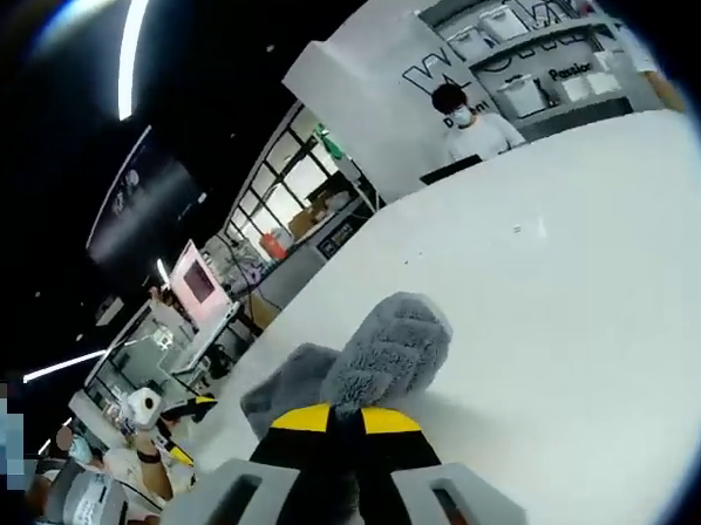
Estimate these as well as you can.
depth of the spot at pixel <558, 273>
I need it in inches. Around 8 inches.
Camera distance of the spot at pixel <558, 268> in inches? It's roughly 8 inches from the lens.
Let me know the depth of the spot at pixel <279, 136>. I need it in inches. Approximately 143 inches.
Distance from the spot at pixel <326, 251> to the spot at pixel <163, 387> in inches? That's roughly 217 inches.
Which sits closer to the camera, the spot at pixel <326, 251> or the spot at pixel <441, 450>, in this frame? The spot at pixel <441, 450> is closest.
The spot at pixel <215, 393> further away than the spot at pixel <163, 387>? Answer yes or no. no
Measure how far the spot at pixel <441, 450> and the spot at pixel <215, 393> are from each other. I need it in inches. roughly 27 inches
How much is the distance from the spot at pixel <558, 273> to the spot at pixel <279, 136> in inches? About 168 inches apart.
